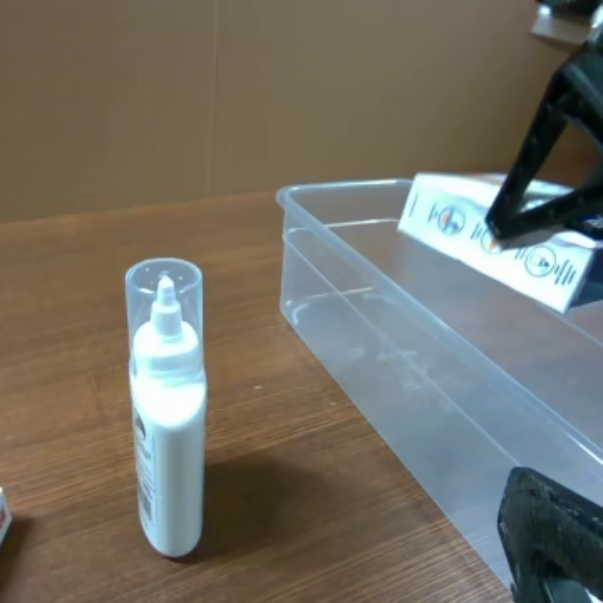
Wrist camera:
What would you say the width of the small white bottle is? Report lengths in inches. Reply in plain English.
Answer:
The width across the small white bottle works out to 1.2 inches.
